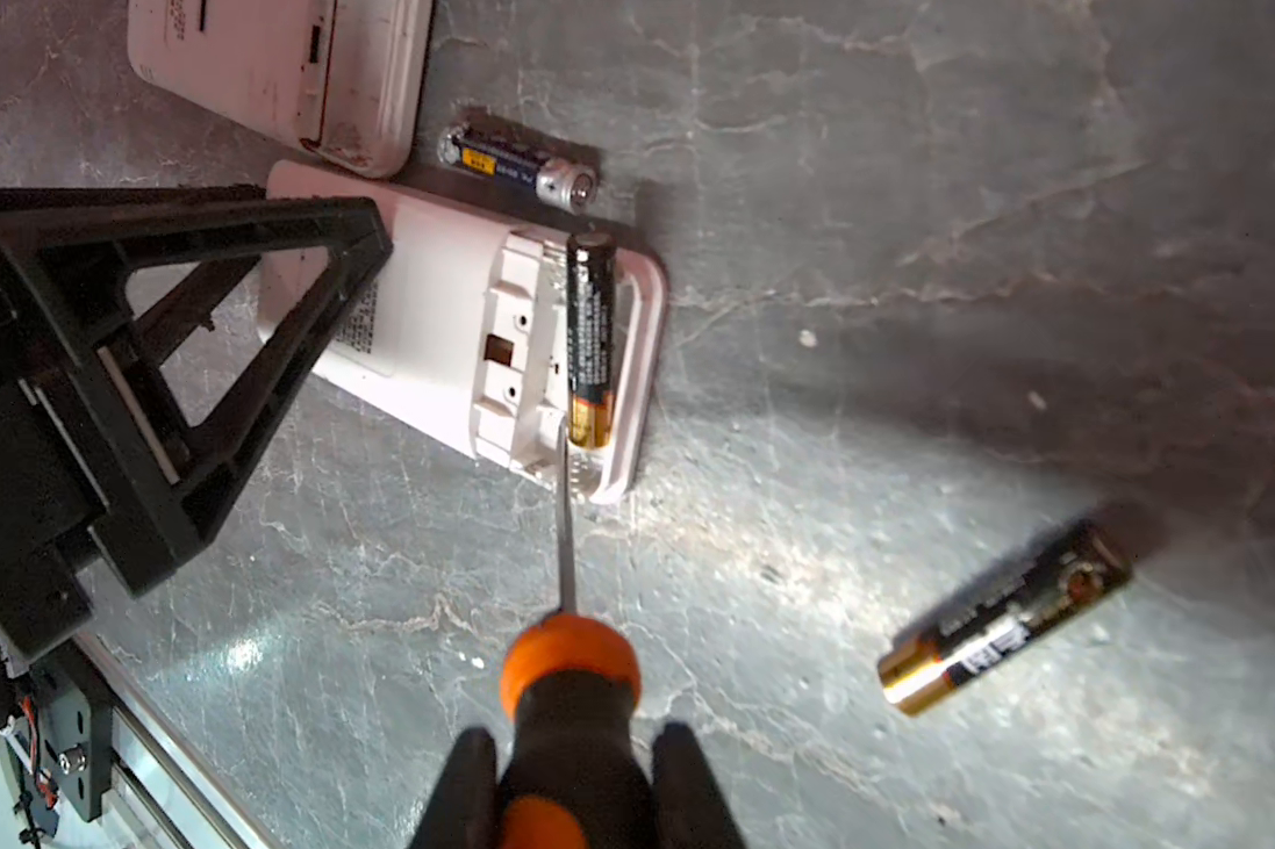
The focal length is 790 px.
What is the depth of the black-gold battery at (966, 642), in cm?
12.7
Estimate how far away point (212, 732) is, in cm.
31.1
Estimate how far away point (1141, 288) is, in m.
0.117
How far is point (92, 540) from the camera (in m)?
0.144
